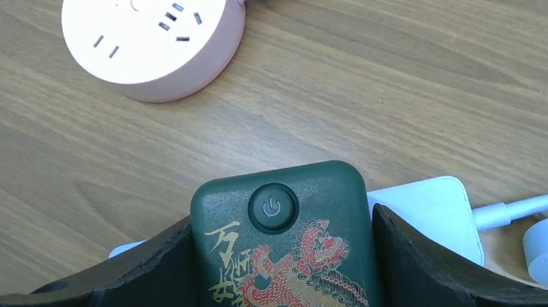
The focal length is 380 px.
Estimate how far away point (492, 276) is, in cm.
8.1
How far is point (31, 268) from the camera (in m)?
0.224
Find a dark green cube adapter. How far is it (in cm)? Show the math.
Location: (287, 261)
Opposite edges: (197, 272), (375, 251)
Apparent span = √((375 - 197)² + (272 - 251)²) = 179 px
Physical span ≈ 5.4 cm
Distance from the camera = focal length · physical span / apparent span = 380 · 5.4 / 179 = 11.5 cm
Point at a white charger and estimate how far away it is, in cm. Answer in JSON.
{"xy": [154, 4], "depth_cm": 20.3}
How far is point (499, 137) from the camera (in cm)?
18.7
